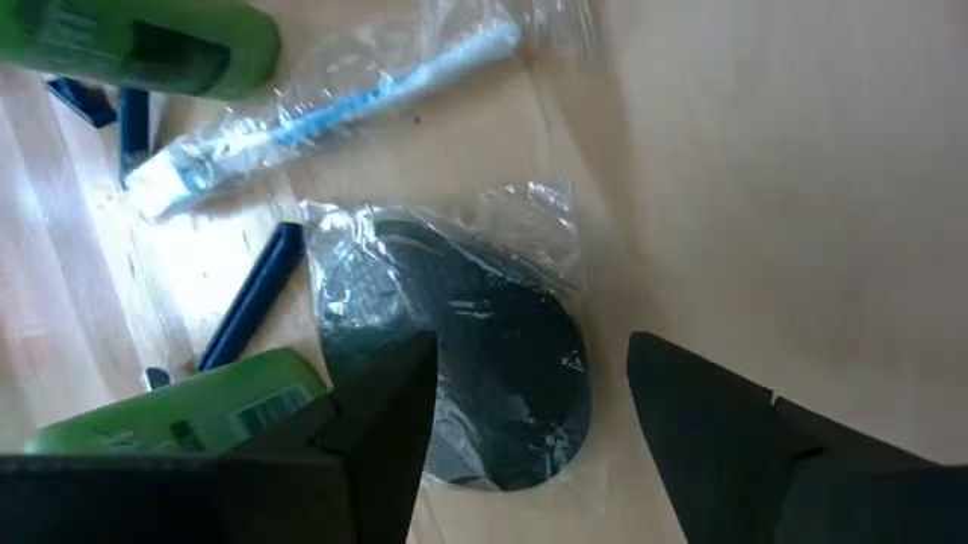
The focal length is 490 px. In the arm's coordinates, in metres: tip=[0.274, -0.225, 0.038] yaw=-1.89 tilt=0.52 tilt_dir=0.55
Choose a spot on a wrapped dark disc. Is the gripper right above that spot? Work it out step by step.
Wrapped dark disc: at (483, 363)
Spot straight below the gripper: (559, 347)
Error right in the picture: about -0.021 m
Error up in the picture: about -0.006 m
Picture right, in the arm's axes = (cos(yaw), sin(yaw)) = (cos(-1.89), sin(-1.89)) = (-0.314, -0.949)
Picture up, in the arm's axes = (-sin(yaw), cos(yaw)) = (0.949, -0.314)
Move = error right * picture right + error up * picture up = -0.021 * (-0.314, -0.949) + (-0.006) * (0.949, -0.314) = (0.001, 0.022) m
New position = tip + move = (0.274, -0.225) + (0.001, 0.022) = (0.275, -0.203) m
Length of the move = sqrt(0.001^2 + 0.022^2) = 0.022 m
Lined up (within 0.02 m)? 0.022 >= 0.02, so no
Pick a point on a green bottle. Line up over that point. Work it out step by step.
Green bottle: at (167, 43)
Spot straight below the gripper: (559, 347)
Error right in the picture: about -0.104 m
Error up in the picture: about 0.086 m
Picture right, in the arm's axes = (cos(yaw), sin(yaw)) = (cos(-1.89), sin(-1.89)) = (-0.314, -0.949)
Picture up, in the arm's axes = (-sin(yaw), cos(yaw)) = (0.949, -0.314)
Move = error right * picture right + error up * picture up = -0.104 * (-0.314, -0.949) + 0.086 * (0.949, -0.314) = (0.114, 0.072) m
New position = tip + move = (0.274, -0.225) + (0.114, 0.072) = (0.388, -0.153) m
Length of the move = sqrt(0.114^2 + 0.072^2) = 0.135 m
Lined up already (within 0.02 m)? 0.135 >= 0.02, so no
